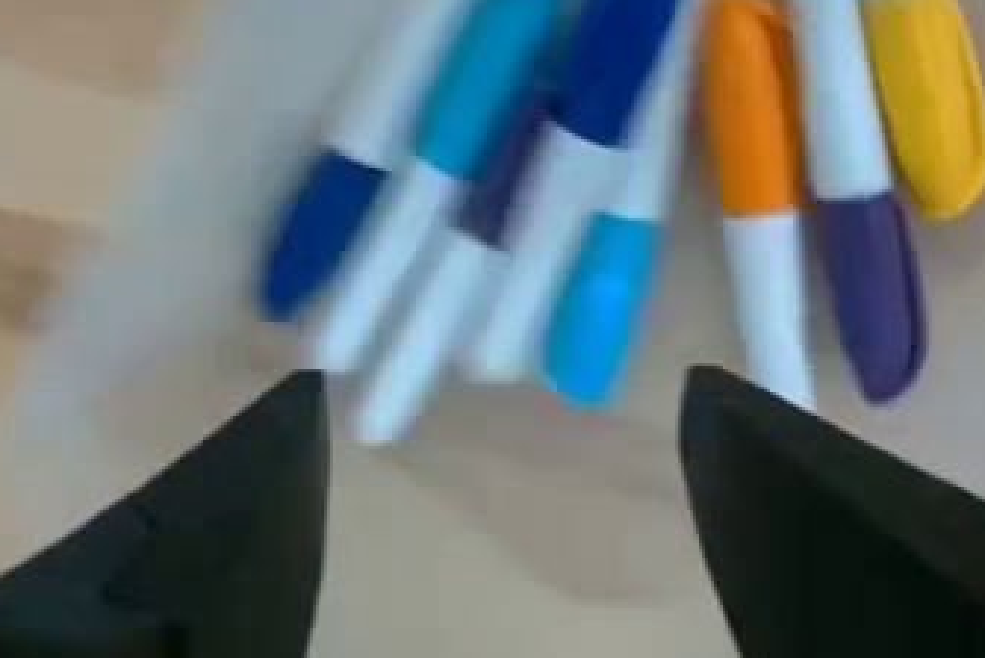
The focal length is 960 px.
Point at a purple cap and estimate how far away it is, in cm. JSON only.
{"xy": [868, 258], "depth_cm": 15.9}
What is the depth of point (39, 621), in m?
0.058
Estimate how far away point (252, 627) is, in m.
0.074
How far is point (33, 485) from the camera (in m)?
0.233
